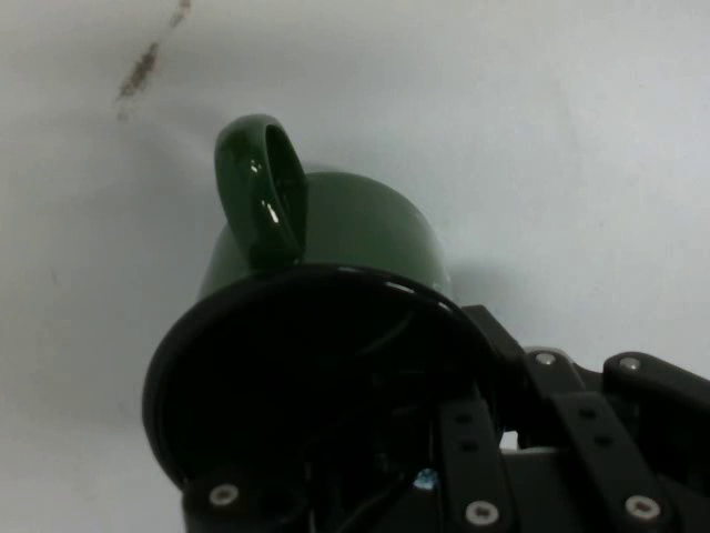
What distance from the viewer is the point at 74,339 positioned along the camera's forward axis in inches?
9.79

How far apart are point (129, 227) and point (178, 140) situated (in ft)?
0.117

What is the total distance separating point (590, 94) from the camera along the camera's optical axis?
0.225 meters

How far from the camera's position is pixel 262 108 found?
0.749ft

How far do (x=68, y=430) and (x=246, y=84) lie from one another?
0.146 meters

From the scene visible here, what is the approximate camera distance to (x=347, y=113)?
0.228 metres

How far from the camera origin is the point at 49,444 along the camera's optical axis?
0.259 m

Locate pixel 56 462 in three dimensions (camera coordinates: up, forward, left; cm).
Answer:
(-7.6, 26.0, 11.5)

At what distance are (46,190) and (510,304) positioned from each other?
169 millimetres

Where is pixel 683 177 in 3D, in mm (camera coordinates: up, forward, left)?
(30, 230, -111)

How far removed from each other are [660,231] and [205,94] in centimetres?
16.3

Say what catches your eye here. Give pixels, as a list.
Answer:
- green mug (366, 228)

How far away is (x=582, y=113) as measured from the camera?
0.743 feet

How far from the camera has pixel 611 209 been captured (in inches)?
9.19

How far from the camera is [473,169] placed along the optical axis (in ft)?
0.759
